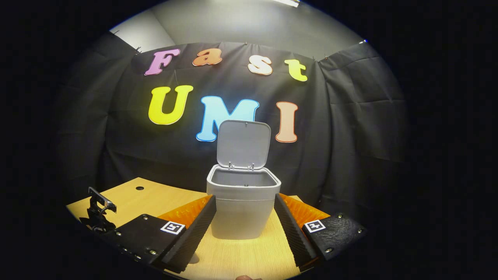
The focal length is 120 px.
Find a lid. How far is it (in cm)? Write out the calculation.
Position in the image: (242, 134)
Endpoints: (217, 142), (268, 147)
Size in the image = sqrt((268 - 217)**2 + (147 - 142)**2) = 51 px
Real size ~ 19.1 cm
Depth = focal length * real size / size in the image = 120 * 19.1 / 51 = 44.9 cm
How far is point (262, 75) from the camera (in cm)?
73.9
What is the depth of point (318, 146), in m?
0.783
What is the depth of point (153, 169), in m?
0.626
